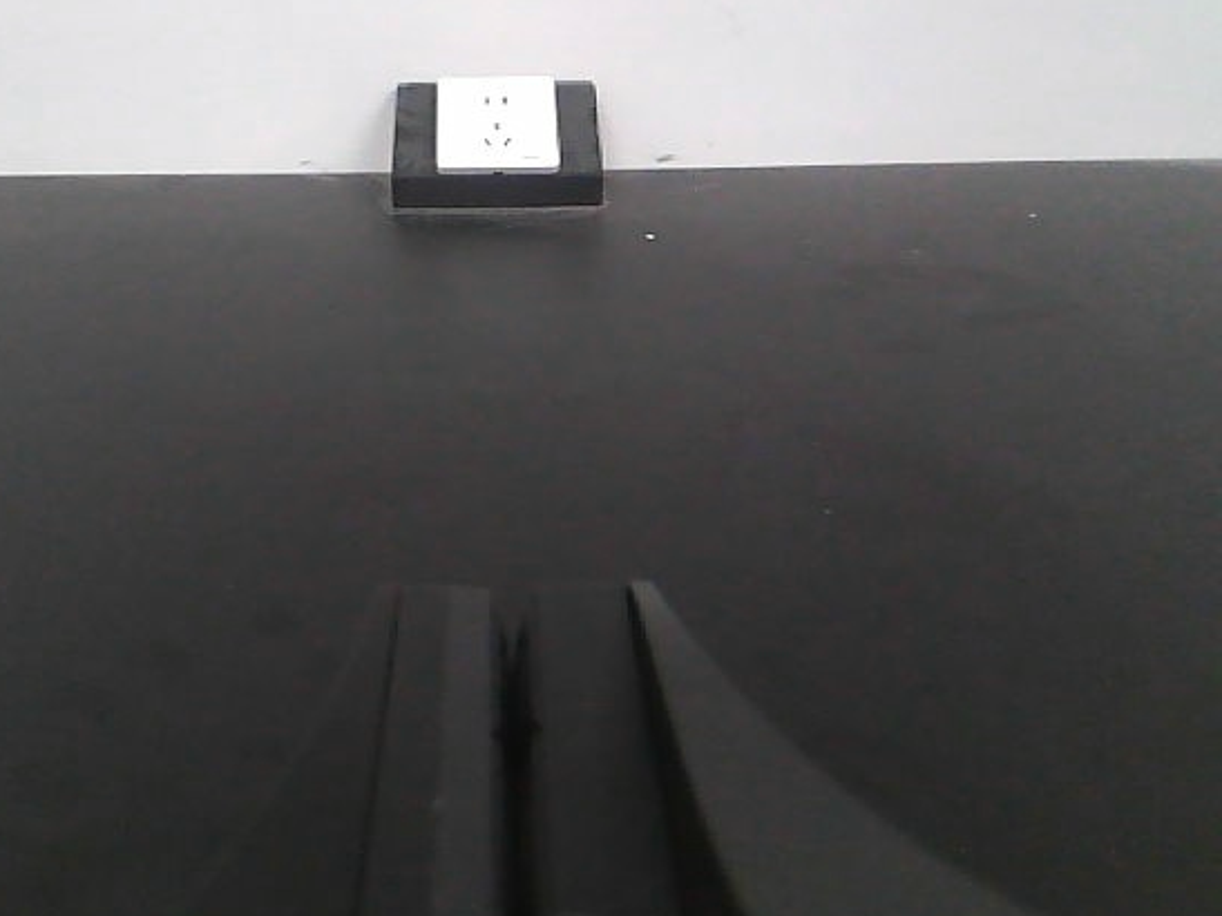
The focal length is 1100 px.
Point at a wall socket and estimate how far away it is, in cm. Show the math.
Position in the image: (494, 117)
Opposite edges: (436, 125), (557, 125)
Size in pixels = 557 − 436 = 121 px
Actual size ≈ 8.5 cm
Depth = focal length × actual size ÷ size in pixels = 1100 × 8.5 ÷ 121 = 77.3 cm
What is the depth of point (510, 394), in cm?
52.4
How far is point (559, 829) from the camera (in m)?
0.081
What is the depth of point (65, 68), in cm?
80.7
